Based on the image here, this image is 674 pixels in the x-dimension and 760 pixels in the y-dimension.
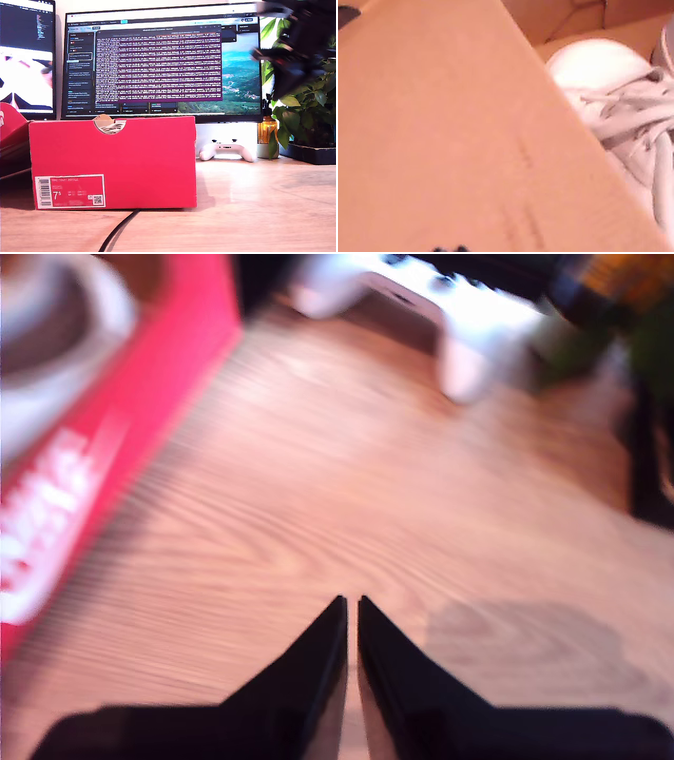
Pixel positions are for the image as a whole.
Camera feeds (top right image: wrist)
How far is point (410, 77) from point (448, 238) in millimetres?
106

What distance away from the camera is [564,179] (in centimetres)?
23.4

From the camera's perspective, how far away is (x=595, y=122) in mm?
313

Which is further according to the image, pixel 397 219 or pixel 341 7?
pixel 341 7

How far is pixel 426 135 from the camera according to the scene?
0.284 meters

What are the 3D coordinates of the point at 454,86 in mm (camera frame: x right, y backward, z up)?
(-26, -292, 20)

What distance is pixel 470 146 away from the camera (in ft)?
0.872

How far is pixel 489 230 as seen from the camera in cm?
23.7

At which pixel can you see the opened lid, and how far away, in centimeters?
(434, 157), 27.3 centimeters

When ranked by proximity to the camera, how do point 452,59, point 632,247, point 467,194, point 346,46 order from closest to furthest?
point 632,247 < point 467,194 < point 452,59 < point 346,46

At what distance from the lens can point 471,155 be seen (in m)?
0.263

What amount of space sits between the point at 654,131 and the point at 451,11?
13.1cm

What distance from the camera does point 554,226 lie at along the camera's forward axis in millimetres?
224

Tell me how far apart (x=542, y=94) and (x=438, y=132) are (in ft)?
0.182

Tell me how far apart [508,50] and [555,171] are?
0.250 feet

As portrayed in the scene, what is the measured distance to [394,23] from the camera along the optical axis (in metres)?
0.351

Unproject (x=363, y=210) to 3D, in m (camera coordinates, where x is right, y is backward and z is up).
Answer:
(-0.070, -0.279, -0.042)

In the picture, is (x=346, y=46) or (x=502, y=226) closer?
(x=502, y=226)
